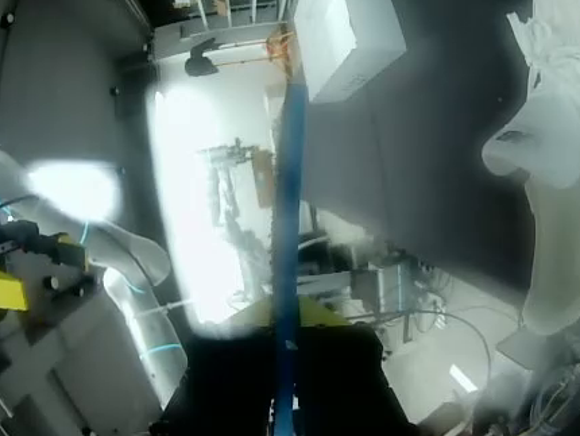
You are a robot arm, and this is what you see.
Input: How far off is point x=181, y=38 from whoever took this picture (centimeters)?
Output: 415.0 centimeters
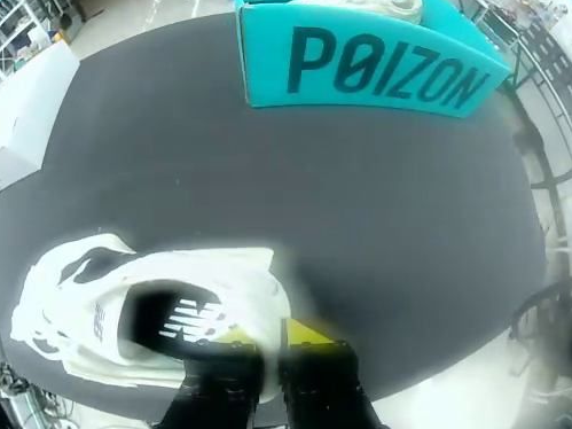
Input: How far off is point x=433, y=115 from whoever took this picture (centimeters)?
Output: 33.5 centimeters
